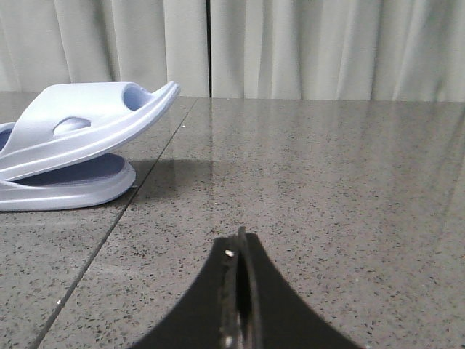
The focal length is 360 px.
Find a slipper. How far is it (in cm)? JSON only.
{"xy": [46, 130], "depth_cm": 30.3}
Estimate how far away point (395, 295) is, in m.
0.233
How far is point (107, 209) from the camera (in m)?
0.331
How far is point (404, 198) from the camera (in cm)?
35.3
